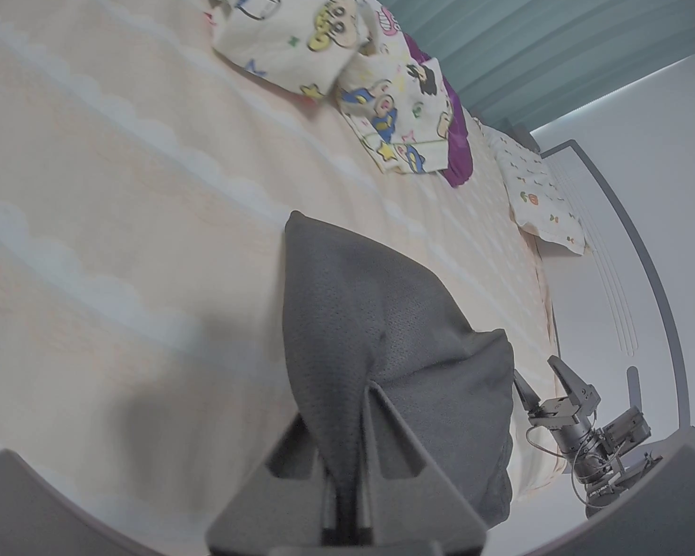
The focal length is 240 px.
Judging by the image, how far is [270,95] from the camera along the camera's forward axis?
0.496ft

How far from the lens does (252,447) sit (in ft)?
0.301

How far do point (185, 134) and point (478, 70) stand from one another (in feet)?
5.527

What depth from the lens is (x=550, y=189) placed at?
0.815 meters

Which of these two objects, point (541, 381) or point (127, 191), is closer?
point (127, 191)

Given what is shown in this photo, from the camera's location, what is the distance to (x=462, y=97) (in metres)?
1.208

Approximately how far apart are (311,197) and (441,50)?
156.6cm

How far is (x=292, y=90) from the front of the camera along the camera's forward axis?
0.496 feet

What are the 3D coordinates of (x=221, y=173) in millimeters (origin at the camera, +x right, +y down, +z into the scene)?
(-68, -55, 114)

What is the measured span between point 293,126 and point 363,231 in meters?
0.095

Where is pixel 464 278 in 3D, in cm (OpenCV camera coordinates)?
(14.4, 0.3, 28.6)

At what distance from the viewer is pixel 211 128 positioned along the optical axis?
115 mm

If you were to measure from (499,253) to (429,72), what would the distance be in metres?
0.367

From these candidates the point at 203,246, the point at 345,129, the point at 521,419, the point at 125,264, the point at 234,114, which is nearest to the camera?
the point at 125,264

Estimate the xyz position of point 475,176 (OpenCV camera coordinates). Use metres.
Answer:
(0.312, -0.241, 0.521)

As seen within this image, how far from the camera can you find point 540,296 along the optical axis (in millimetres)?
757

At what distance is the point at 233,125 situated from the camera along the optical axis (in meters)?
0.125

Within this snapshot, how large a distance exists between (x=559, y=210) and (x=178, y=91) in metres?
1.114

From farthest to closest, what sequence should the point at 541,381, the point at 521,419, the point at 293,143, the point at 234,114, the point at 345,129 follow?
the point at 541,381
the point at 521,419
the point at 345,129
the point at 293,143
the point at 234,114

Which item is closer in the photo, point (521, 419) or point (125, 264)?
point (125, 264)

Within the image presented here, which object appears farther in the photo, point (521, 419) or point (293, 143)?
point (521, 419)

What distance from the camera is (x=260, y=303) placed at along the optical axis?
11.4 centimetres

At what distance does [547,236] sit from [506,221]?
0.289m
